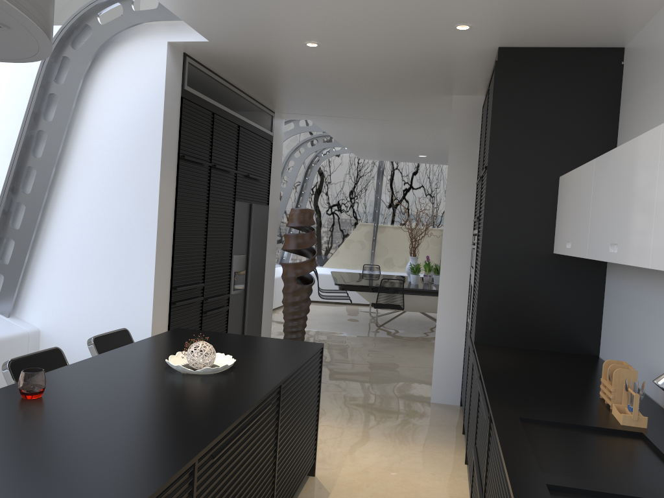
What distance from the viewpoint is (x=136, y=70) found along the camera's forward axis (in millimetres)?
4368

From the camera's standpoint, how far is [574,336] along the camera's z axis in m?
3.87

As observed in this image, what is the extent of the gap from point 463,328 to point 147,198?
9.99ft

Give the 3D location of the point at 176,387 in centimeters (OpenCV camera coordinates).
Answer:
(-67, 60, 249)

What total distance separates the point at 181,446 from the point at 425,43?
3147mm

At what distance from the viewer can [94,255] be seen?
4.48 meters

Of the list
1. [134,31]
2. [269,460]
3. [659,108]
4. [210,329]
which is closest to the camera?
[269,460]

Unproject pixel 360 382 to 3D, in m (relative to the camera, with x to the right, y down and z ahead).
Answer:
(0.30, 1.40, 6.02)

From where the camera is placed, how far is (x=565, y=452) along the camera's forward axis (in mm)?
2075

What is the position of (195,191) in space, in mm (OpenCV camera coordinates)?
(-1171, -492, 4933)

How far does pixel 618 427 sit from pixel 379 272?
994 centimetres

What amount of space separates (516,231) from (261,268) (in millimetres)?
3457

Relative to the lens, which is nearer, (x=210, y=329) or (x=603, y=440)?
(x=603, y=440)

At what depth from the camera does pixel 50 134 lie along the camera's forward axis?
14.6 feet

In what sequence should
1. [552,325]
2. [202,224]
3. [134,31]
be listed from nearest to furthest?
[552,325] < [134,31] < [202,224]

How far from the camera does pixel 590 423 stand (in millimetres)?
2378

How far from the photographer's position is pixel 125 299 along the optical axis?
4.43 meters

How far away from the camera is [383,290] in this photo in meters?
8.45

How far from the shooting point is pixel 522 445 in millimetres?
2069

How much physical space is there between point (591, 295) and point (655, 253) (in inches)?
77.2

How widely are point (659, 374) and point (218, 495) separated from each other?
2139 millimetres

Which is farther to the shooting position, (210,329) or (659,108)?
(210,329)

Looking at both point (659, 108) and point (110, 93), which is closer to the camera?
point (659, 108)
